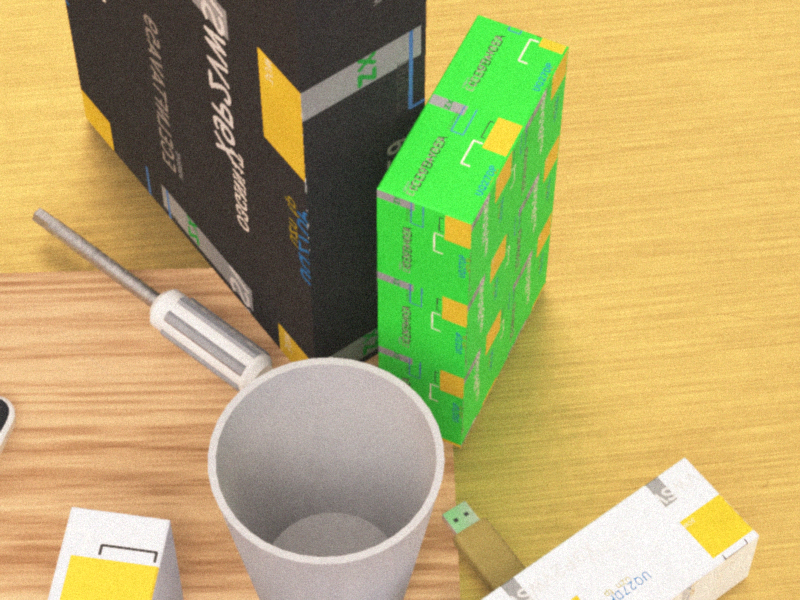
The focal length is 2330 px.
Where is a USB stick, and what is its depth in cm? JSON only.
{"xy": [482, 546], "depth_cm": 97.2}
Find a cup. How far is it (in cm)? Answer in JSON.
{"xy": [327, 480], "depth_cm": 96.9}
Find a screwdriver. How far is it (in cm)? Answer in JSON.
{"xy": [176, 315], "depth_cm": 102.2}
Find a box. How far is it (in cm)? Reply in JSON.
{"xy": [470, 220], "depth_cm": 86.8}
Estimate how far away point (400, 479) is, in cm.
94.4
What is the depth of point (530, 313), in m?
1.05
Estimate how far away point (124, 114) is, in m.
1.05
